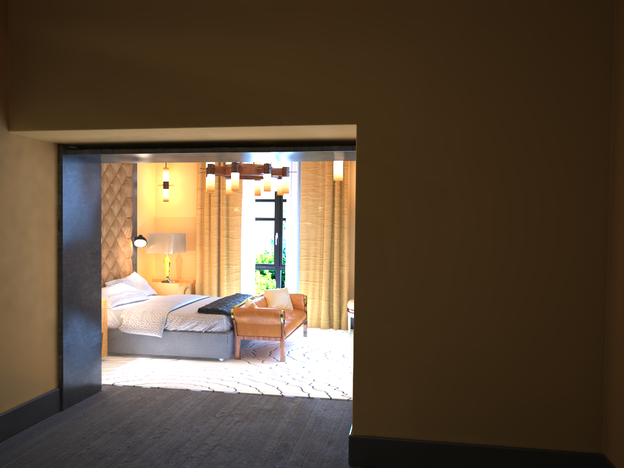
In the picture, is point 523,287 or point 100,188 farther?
point 100,188

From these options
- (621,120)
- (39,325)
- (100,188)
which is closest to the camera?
(621,120)

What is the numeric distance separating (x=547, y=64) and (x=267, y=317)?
12.9ft

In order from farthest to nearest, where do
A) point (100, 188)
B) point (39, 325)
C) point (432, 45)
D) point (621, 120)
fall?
point (100, 188) > point (39, 325) > point (432, 45) > point (621, 120)

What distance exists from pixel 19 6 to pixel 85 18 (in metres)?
0.52

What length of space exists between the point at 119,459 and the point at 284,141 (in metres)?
2.52

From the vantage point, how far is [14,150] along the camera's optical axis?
12.8 ft

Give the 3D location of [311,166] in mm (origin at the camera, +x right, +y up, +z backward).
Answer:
(-14, 1195, -8202)

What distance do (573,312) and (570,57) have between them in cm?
153

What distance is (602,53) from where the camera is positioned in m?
3.19

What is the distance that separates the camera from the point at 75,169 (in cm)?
458

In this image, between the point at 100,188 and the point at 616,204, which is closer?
the point at 616,204

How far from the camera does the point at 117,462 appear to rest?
3.50 metres

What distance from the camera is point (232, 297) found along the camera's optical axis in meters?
7.16

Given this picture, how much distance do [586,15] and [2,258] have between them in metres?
4.13

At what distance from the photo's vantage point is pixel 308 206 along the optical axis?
8.23 m

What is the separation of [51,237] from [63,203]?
0.98ft

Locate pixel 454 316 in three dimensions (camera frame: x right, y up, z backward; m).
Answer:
(0.89, -0.45, -3.38)

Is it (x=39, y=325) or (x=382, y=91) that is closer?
(x=382, y=91)

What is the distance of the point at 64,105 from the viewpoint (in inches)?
149

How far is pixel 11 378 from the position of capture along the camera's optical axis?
12.9 ft

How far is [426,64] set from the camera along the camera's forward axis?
3.36 metres

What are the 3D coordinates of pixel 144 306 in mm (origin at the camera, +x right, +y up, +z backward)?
(-2003, -736, -6469)
